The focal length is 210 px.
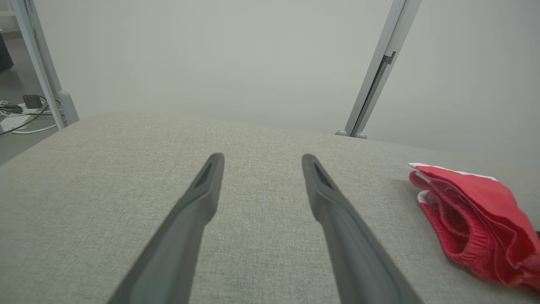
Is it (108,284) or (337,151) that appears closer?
(108,284)

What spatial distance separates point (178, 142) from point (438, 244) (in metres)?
0.34

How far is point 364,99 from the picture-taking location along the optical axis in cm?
65.1

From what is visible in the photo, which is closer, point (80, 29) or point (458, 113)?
point (80, 29)

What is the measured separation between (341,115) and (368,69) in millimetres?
158

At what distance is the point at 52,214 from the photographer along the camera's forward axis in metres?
0.18

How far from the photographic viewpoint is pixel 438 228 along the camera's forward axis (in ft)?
0.71

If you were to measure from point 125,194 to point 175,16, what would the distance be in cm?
53.4

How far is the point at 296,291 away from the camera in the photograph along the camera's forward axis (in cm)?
15.7

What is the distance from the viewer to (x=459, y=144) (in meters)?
0.71

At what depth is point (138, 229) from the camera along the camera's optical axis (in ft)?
0.60

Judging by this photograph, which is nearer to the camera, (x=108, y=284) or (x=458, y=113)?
(x=108, y=284)

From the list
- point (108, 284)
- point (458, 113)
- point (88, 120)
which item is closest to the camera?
point (108, 284)

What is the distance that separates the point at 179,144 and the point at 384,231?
0.929ft

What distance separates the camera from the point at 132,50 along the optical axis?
604 mm

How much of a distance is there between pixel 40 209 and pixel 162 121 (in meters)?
0.21

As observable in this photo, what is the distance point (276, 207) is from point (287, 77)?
0.49 m

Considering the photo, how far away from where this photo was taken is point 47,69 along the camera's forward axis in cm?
64.4

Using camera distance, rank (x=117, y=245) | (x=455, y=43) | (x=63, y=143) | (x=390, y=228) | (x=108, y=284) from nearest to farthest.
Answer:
(x=108, y=284) → (x=117, y=245) → (x=390, y=228) → (x=63, y=143) → (x=455, y=43)

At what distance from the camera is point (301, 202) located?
0.764 feet

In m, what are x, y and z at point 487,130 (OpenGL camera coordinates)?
(0.743, 0.050, -0.678)

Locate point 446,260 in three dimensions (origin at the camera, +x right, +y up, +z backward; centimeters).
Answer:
(17.0, -11.2, -19.2)

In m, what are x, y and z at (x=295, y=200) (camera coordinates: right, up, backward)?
(0.028, -0.063, -0.234)
